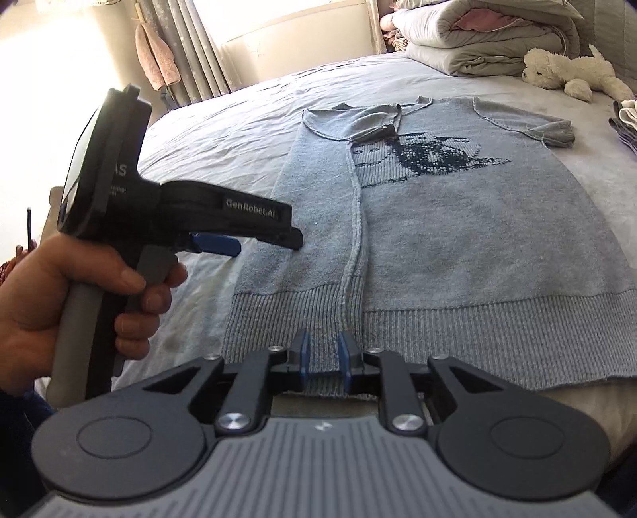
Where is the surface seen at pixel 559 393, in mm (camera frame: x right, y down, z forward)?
(132, 72, 112)

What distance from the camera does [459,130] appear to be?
0.368 meters

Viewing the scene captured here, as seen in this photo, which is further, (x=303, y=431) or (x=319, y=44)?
(x=319, y=44)

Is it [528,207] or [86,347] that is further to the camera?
[528,207]

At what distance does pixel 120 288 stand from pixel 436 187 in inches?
10.81

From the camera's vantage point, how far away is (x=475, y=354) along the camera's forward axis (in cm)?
14.6

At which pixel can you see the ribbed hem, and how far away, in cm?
[478,339], 15.2 cm

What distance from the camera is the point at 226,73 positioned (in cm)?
212.4

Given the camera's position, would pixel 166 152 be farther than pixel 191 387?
Yes

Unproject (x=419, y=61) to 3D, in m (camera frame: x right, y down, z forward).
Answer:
(0.383, -0.787, 0.908)

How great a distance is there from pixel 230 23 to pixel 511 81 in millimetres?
2530

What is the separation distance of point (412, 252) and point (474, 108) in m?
0.375

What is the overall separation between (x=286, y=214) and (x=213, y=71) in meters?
2.702

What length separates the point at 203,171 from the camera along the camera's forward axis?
1.668ft

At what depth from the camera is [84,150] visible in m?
0.107

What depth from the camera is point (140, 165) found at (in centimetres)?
77.4

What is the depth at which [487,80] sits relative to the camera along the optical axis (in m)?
0.552

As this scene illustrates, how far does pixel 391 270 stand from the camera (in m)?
0.211

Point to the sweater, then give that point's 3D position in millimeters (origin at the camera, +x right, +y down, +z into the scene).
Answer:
(458,223), at (114, -33, 225)
